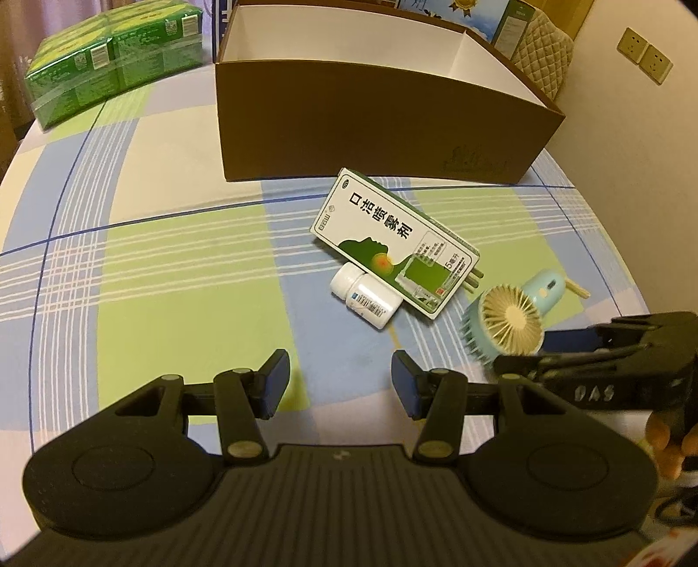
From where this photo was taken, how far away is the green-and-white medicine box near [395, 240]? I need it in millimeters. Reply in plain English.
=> The green-and-white medicine box near [395, 240] lies at roughly 221 mm from the camera.
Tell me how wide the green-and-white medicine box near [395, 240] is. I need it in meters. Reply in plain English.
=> To fit around the green-and-white medicine box near [395, 240], the fingers should spread 0.056 m.
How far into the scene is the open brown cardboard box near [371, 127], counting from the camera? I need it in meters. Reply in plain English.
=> From where the picture was taken, the open brown cardboard box near [371, 127] is about 0.254 m away.
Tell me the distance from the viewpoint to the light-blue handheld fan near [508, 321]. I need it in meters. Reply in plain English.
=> The light-blue handheld fan near [508, 321] is at a depth of 0.213 m.
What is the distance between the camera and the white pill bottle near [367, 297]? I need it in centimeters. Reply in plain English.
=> The white pill bottle near [367, 297] appears at a camera distance of 21.6 cm.
